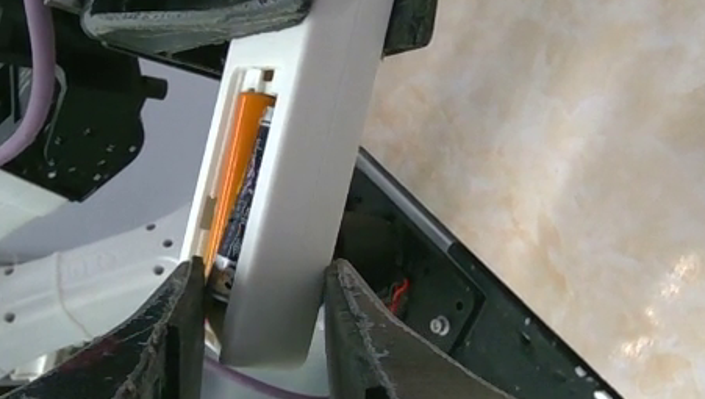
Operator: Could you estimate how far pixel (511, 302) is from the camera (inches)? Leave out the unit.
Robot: 17.7
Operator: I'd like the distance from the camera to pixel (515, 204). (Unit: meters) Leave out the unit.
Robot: 0.452
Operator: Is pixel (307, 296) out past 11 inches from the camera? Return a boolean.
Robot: false
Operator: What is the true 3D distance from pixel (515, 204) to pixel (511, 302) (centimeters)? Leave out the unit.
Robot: 6.3
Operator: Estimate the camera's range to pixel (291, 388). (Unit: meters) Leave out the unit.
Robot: 0.644
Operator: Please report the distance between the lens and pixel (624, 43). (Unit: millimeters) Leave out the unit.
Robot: 397
